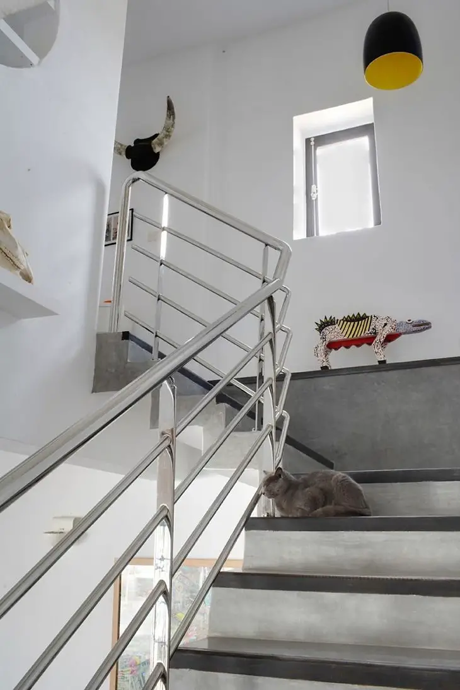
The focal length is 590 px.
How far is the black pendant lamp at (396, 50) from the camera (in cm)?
282.0
